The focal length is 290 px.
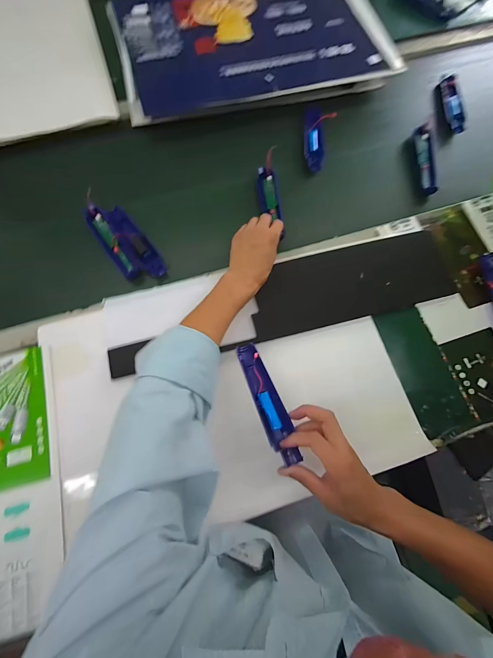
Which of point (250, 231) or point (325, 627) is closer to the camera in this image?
point (325, 627)

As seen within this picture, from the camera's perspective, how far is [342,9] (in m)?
0.68

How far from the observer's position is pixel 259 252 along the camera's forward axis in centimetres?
44.4

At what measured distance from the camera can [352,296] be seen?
0.52m

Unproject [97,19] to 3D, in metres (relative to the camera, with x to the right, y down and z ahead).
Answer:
(-0.357, -0.739, 0.702)

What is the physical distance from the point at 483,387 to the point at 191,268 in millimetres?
541

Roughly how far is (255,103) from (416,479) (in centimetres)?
117.0

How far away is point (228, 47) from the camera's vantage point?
2.129 ft

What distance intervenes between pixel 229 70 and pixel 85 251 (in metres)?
0.56

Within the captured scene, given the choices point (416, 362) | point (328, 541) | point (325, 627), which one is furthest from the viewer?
point (416, 362)

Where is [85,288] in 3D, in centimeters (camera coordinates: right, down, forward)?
(-45.2, -11.3, 82.4)

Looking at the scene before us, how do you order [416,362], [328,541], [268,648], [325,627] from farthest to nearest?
[416,362], [328,541], [325,627], [268,648]

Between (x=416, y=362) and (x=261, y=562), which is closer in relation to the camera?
(x=261, y=562)

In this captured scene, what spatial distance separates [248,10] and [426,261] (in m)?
0.70

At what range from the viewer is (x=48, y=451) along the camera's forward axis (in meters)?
0.43

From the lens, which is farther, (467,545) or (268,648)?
(467,545)

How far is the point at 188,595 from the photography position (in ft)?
0.77

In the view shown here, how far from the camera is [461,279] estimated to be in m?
0.54

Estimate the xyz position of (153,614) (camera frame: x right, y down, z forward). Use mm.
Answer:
(-65, 199, 205)

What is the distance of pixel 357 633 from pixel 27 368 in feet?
1.74

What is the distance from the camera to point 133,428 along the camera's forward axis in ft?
0.89

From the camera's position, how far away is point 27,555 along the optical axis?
387mm

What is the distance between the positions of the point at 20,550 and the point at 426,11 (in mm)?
1388
